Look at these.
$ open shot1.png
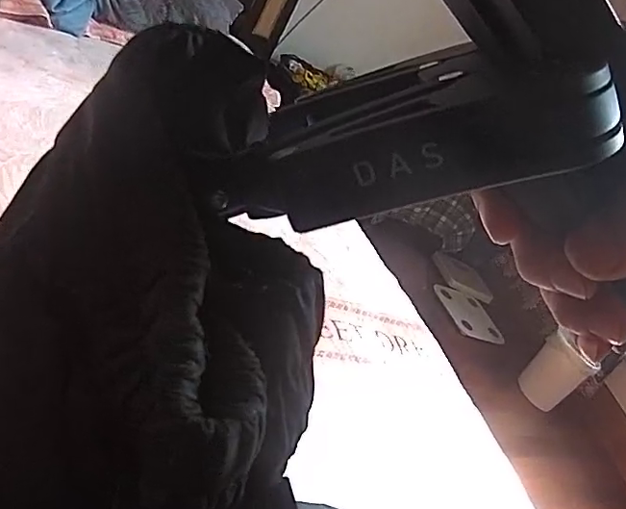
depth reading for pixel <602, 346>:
19.8 cm.
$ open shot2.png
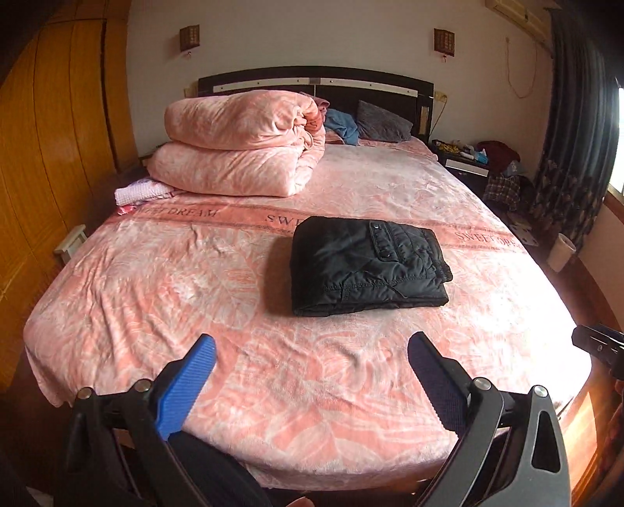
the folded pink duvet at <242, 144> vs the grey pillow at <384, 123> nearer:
The folded pink duvet.
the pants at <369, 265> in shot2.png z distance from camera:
44.4 cm.
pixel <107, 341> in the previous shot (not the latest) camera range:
10.9 cm.
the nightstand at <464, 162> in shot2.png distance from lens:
154.2 cm.
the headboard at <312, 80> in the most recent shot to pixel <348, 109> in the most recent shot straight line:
37.9 cm.
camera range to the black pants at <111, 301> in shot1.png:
11.2 cm.
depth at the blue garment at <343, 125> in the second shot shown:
143.6 cm.
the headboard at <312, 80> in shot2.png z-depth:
149.6 cm.
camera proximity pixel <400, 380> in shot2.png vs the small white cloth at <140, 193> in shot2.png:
Pixel <400, 380> in shot2.png.
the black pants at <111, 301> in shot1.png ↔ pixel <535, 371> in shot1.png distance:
232.5 cm.
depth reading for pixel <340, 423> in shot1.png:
67.3 cm.
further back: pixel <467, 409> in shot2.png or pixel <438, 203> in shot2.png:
Pixel <438, 203> in shot2.png.
